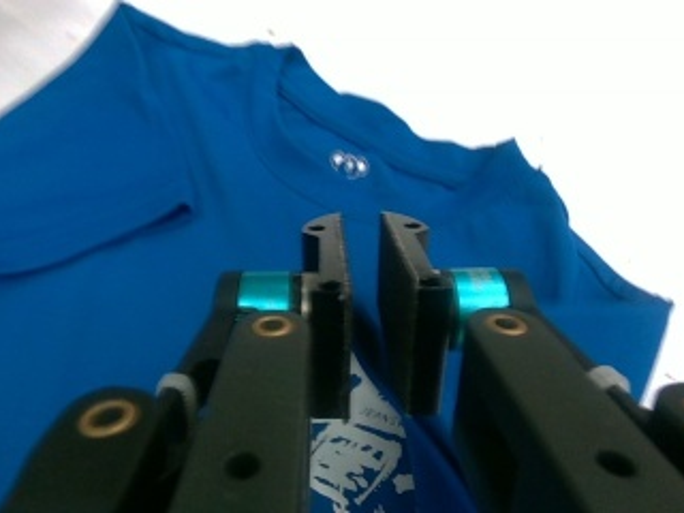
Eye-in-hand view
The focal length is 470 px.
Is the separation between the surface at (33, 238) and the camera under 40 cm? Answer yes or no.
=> yes
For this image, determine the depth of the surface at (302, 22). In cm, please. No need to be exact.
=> 26 cm
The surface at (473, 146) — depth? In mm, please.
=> 217 mm
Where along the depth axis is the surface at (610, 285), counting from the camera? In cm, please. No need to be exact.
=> 18 cm
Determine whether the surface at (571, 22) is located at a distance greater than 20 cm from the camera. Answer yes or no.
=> yes
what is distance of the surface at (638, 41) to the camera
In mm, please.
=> 257 mm
